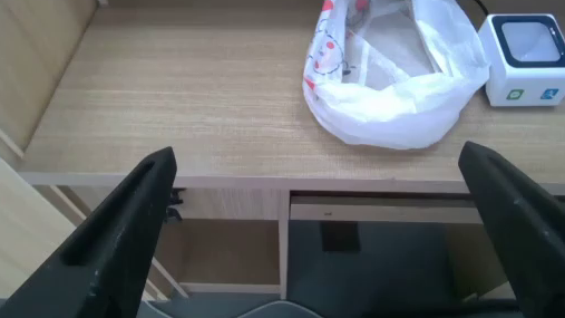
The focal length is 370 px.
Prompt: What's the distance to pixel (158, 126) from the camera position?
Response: 468 millimetres.

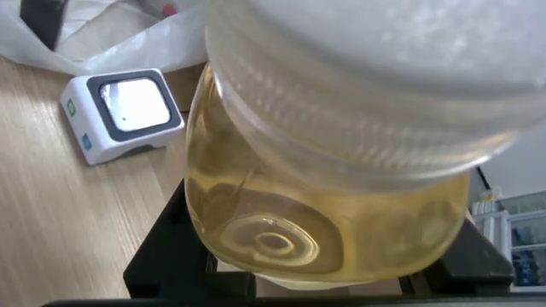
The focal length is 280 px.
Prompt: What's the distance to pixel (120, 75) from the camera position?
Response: 344 millimetres.

